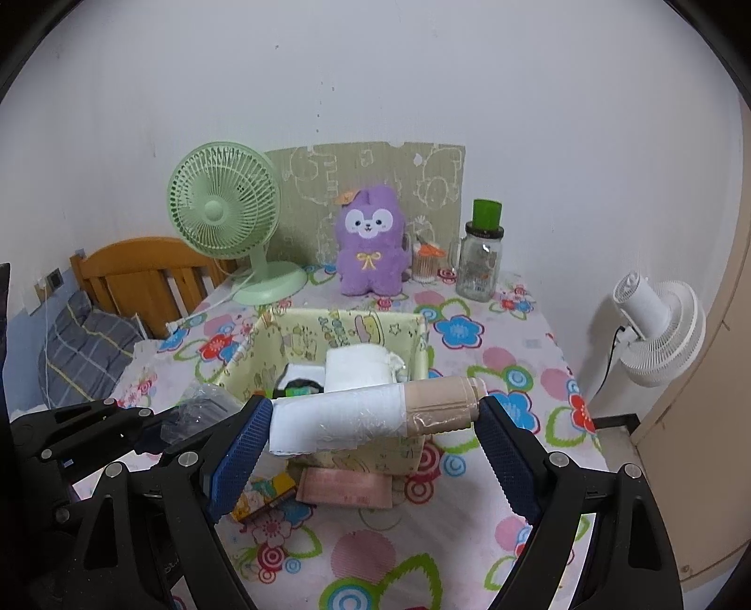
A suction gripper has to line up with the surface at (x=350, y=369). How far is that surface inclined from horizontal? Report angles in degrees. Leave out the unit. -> 3
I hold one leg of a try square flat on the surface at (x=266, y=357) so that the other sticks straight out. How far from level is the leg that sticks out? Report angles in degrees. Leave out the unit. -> 5
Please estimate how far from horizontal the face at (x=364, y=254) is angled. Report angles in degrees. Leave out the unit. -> 62
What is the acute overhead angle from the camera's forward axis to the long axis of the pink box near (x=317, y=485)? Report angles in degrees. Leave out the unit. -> 87
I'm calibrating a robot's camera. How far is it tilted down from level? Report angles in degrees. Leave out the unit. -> 33
